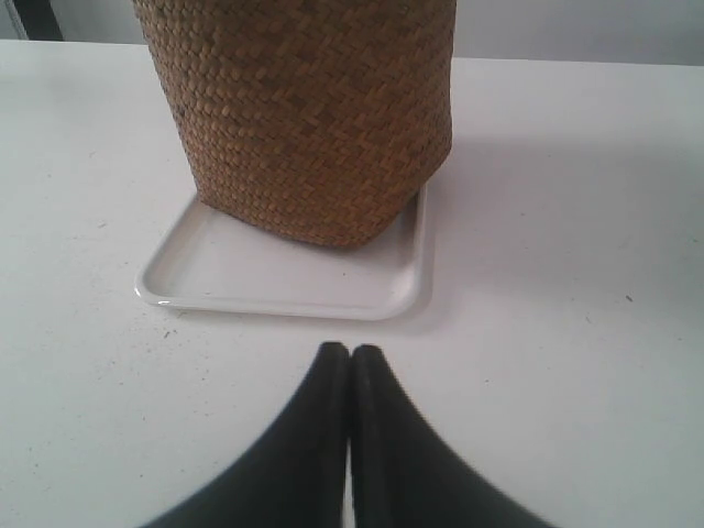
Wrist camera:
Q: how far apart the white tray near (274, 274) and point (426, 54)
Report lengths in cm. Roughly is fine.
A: 18 cm
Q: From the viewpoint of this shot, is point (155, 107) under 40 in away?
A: yes
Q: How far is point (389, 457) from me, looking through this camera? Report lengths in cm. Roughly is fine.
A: 7 cm
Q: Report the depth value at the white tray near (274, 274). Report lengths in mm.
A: 385 mm
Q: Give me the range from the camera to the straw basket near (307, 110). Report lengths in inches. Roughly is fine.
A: 12 in
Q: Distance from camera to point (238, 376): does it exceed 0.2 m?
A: yes
